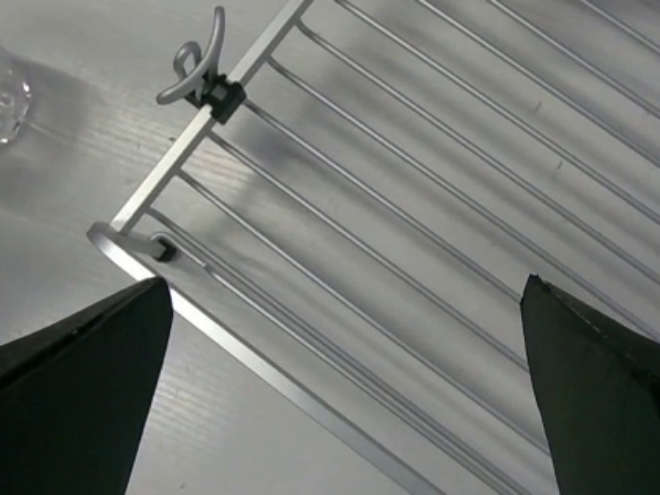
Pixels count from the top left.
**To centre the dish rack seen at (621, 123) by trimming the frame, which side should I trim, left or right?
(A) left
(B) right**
A

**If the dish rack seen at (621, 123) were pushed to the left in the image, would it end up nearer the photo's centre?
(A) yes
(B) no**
A

